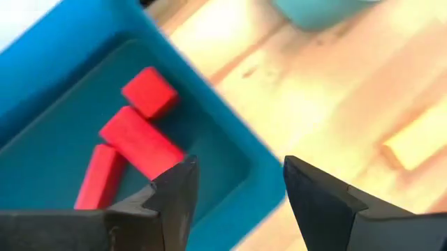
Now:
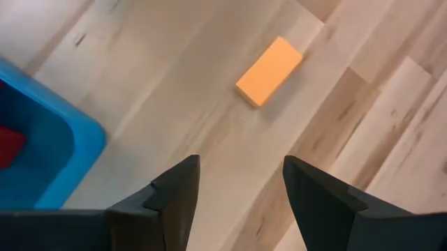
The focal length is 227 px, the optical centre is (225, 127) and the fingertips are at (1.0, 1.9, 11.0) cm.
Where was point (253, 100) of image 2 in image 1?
[400, 161]
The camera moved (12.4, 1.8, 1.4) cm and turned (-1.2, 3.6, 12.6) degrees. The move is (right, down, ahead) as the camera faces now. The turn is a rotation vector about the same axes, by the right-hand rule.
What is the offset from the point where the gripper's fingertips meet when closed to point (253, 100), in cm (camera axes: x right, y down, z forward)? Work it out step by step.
Same point in image 1: (400, 161)
Lens distortion: small
Without the rotation = (400, 161) rotated by (1.2, -3.6, -12.6) degrees = (381, 119)
Parallax in x = 381 - 253 = 128 px
Pixels from centre = 381 - 225 = 156 px
Depth = (focal length · move right - pixels from centre · move ahead) / parallax = (227 · 12.4 - 156 · 1.4) / 128 = (2814.8 - 218.4) / 128 = 2596.4 / 128 = 20.3 cm
Right of the camera = (x - centre x) · depth / focal length = (253 - 225) · 20.3 / 227 = 2.5 cm
Down from the camera = (y - centre y) · depth / focal length = (100 - 127) · 20.3 / 227 = -2.4 cm
From the fingertips = (right, down, depth) - fingertips = (2.5, -2.4, 20.3) - (1.0, 1.9, 11.0) = (1.5, -4.3, 9.3) cm
Between the fingers? no
